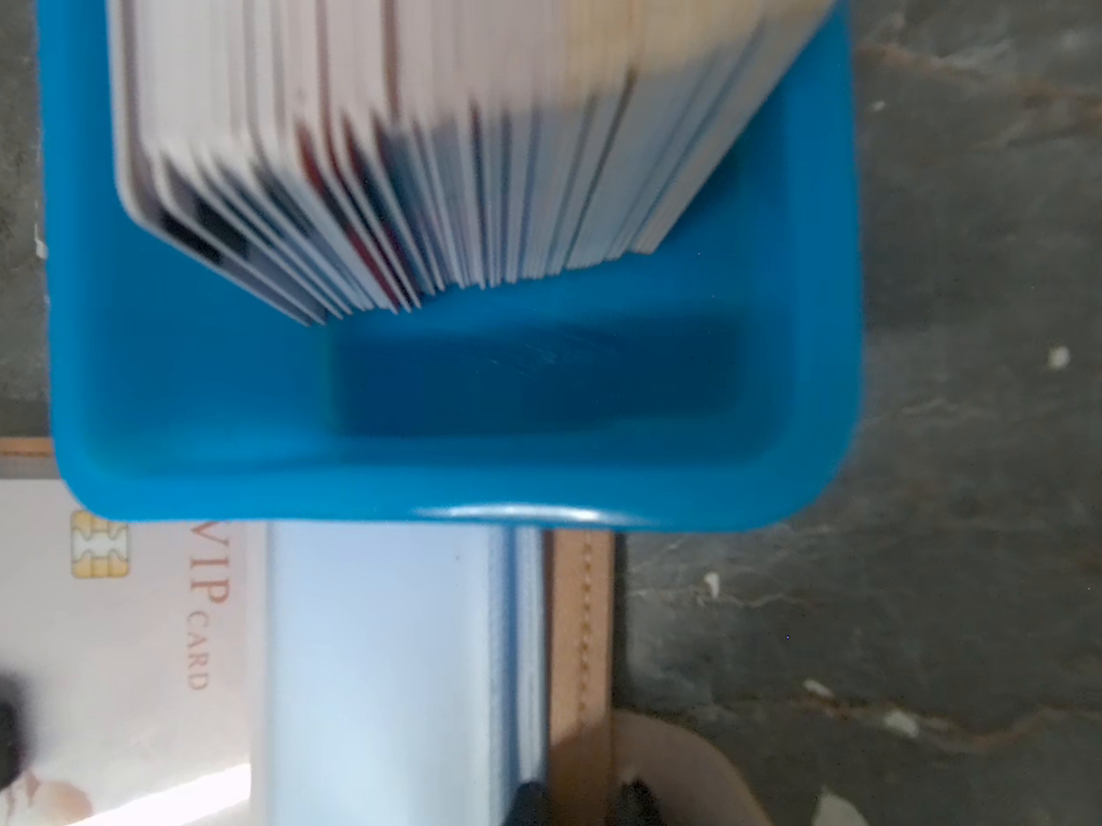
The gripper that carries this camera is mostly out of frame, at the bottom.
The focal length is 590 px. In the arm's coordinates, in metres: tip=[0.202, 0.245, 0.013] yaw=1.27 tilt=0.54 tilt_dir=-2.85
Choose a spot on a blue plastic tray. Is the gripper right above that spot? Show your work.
Blue plastic tray: at (518, 372)
Where the gripper would land: (594, 810)
Offset right in the image: about -0.014 m
Offset up in the image: about 0.067 m
Image right, in the arm's axes = (cos(yaw), sin(yaw)) = (cos(1.27), sin(1.27)) = (0.296, 0.955)
Image up, in the arm's axes = (-sin(yaw), cos(yaw)) = (-0.955, 0.296)
Move = offset right * image right + offset up * image up = -0.014 * (0.296, 0.955) + 0.067 * (-0.955, 0.296) = (-0.068, 0.006) m
Goal = tip + move = (0.202, 0.245) + (-0.068, 0.006) = (0.134, 0.251) m
Distance to move = sqrt((-0.068)^2 + 0.006^2) = 0.068 m
Lined up (within 0.02 m)? 0.068 >= 0.02, so no
